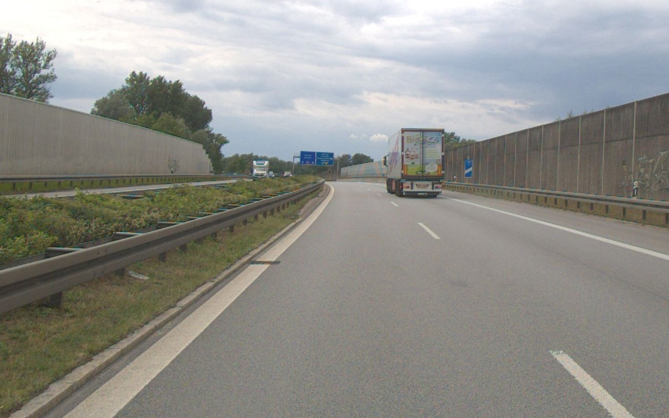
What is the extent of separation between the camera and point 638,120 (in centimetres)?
3162

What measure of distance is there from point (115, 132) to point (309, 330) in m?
56.3

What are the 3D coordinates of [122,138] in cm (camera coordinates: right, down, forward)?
(-1605, -514, 6407)

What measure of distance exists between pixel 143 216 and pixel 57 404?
6.55m

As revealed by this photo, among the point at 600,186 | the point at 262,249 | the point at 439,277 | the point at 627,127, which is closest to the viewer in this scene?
the point at 439,277

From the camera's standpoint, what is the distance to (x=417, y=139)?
4838cm

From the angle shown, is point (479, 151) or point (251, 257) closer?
point (251, 257)

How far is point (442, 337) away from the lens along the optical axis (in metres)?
7.76

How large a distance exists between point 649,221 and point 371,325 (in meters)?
18.9

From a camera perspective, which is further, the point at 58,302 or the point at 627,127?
the point at 627,127

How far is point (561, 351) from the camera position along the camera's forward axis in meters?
7.05

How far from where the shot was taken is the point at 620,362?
6.72m

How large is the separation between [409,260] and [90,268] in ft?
24.9

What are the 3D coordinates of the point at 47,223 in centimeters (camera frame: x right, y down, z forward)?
(-303, 13, 905)

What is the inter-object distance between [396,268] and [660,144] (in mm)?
19524

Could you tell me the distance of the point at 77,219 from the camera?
10731 mm

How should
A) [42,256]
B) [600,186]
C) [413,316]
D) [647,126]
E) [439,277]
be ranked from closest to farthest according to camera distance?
[42,256], [413,316], [439,277], [647,126], [600,186]

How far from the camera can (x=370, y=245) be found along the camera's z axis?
1746 centimetres

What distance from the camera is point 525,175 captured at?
5247cm

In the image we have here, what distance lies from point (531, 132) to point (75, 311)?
150 feet

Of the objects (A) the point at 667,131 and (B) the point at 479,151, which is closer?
(A) the point at 667,131

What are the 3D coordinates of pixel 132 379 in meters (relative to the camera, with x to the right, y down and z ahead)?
(-1.48, 1.20, 6.31)

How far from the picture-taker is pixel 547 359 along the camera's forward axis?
22.5 feet
